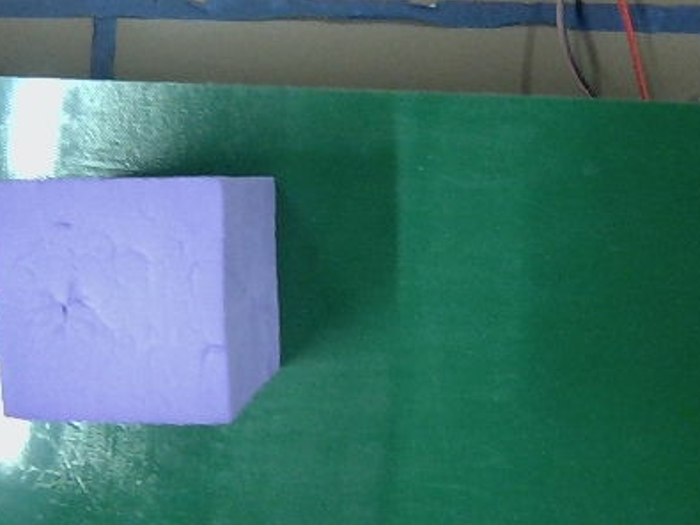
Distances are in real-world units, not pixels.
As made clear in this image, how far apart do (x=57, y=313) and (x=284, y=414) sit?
78 millimetres

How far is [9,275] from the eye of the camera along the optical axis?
8.21 inches

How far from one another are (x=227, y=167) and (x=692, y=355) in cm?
14.7

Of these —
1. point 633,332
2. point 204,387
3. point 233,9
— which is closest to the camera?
point 204,387

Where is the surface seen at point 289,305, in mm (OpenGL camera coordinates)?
(-18, -13, -250)

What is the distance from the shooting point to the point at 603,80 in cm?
30.2

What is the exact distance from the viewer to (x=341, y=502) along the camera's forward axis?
0.250 meters

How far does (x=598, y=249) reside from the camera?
0.782ft

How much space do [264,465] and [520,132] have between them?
0.127m

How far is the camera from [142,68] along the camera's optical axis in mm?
324

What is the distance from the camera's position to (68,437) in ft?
0.860

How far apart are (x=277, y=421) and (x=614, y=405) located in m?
0.100

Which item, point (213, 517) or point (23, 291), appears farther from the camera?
point (213, 517)

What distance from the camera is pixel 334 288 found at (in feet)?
0.816

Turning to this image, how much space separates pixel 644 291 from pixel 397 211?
75 millimetres

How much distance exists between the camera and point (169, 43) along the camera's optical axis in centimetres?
32.2

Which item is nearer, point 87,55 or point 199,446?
point 199,446

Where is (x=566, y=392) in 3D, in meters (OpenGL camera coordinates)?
(0.063, -0.038, -0.241)

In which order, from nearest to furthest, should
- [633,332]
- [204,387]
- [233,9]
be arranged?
[204,387]
[633,332]
[233,9]

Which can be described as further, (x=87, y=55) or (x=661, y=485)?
(x=87, y=55)

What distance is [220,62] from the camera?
0.320 m

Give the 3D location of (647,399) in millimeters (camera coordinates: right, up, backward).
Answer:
(86, -40, -238)

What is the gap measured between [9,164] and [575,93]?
0.199m
